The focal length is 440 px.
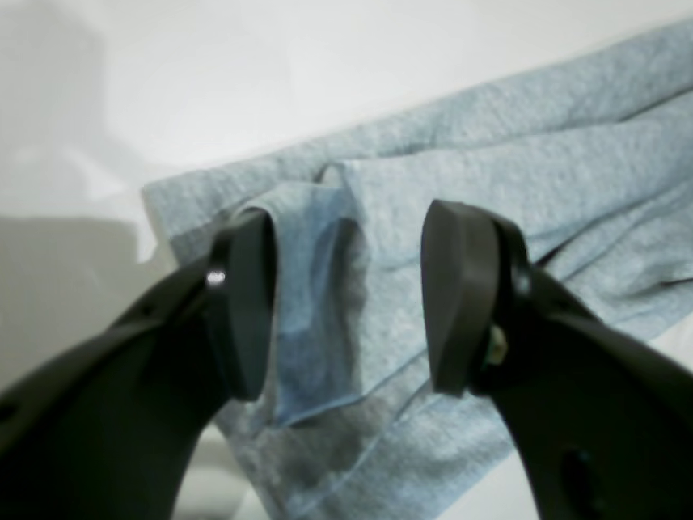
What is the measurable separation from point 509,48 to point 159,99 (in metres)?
0.147

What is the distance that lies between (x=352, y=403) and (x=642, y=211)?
0.182 metres

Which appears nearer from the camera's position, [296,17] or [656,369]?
[656,369]

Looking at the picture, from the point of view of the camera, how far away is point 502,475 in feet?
0.732

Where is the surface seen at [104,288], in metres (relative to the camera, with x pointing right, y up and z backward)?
(-0.079, -0.009, -0.146)

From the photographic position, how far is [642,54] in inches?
8.65

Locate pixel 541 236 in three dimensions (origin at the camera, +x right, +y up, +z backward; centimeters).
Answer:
(8.9, 1.1, -19.8)

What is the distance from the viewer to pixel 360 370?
0.178 metres

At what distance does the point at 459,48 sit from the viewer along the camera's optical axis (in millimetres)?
185

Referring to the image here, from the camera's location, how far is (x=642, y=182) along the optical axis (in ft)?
0.708

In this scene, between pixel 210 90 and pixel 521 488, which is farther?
pixel 521 488

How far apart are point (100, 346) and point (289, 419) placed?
0.371ft

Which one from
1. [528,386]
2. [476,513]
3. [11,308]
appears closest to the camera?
[528,386]

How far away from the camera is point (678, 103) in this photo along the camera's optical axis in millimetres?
230

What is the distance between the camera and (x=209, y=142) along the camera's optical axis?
0.153 metres

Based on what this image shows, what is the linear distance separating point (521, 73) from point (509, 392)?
0.530ft

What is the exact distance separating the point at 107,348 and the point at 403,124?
141 millimetres

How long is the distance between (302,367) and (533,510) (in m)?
0.168

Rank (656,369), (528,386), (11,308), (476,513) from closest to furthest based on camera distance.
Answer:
1. (656,369)
2. (528,386)
3. (11,308)
4. (476,513)

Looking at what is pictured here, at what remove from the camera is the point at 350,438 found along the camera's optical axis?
0.178 metres

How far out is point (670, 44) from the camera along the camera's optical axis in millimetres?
227

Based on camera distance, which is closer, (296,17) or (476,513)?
(296,17)

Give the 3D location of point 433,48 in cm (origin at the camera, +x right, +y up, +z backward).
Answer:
(3.5, 8.6, -18.1)
